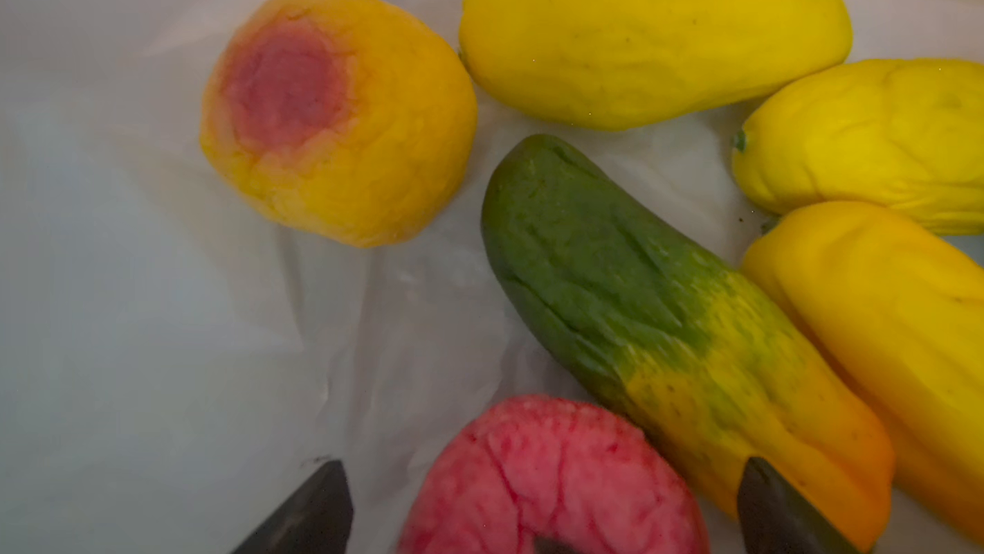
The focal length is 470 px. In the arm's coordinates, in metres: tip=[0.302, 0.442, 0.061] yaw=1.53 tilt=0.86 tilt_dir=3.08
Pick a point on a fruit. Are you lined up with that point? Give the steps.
Fruit: pixel (656, 23)
Where the gripper would land if lowered straight down: (535, 484)
Gap right in the image ≈ 0.034 m
Gap up in the image ≈ 0.107 m
Image right, in the arm's axes = (cos(yaw), sin(yaw)) = (cos(1.53), sin(1.53)) = (0.041, 0.999)
Image up, in the arm's axes = (-sin(yaw), cos(yaw)) = (-0.999, 0.041)
Move = gap right × image right + gap up × image up = 0.034 × (0.041, 0.999) + 0.107 × (-0.999, 0.041) = (-0.105, 0.038) m
Target = tip + move = (0.302, 0.442) + (-0.105, 0.038) = (0.197, 0.480) m
Distance to move = √((-0.105)² + 0.038²) = 0.112 m
Lined up (within 0.02 m)? 0.112 ≥ 0.02, so no
